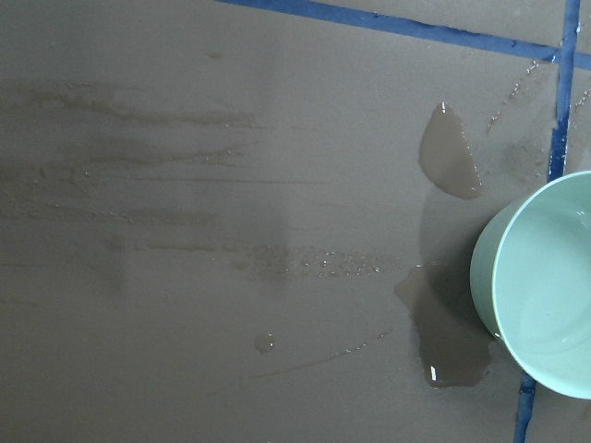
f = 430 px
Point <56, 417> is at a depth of 23.9 cm.
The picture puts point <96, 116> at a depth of 24.1 cm.
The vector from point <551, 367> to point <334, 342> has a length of 12.8 cm.
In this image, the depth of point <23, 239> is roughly 23.7 cm.
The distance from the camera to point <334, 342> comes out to 25.6 cm.
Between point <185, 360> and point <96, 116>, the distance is 14.7 cm.
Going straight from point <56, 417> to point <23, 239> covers 10.1 cm.
